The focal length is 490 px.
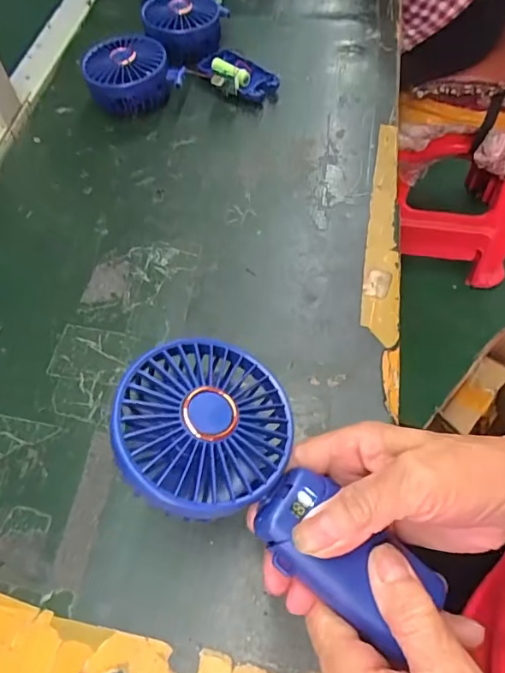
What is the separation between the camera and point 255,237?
42.3 cm

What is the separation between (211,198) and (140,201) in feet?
0.215

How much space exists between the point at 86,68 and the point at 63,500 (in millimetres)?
415

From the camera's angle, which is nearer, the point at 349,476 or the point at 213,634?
the point at 349,476

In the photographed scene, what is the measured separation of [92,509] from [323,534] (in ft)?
0.551

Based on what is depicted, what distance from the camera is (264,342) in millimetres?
371

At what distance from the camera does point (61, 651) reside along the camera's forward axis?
0.276 metres

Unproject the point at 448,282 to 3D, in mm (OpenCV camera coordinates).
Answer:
(492, -134, 1222)

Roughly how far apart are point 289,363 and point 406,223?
0.840 m

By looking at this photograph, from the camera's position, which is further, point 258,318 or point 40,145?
point 40,145

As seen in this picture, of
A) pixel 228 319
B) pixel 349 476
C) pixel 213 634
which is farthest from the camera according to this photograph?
pixel 228 319

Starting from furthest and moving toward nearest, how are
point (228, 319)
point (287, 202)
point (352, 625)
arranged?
point (287, 202)
point (228, 319)
point (352, 625)

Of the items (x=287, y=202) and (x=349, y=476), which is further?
(x=287, y=202)

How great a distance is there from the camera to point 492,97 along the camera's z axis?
33.86 inches

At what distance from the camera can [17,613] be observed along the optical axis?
0.287m

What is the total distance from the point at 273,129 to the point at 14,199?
0.850 feet

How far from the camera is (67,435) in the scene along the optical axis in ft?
1.125

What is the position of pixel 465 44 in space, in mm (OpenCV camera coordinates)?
(374, -513, 857)

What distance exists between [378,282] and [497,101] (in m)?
0.689

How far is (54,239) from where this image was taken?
43.6cm

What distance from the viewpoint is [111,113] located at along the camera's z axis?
0.500 meters

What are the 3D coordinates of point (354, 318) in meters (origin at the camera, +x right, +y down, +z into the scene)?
(0.079, -0.014, 0.377)

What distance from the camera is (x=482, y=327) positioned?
1.194 metres
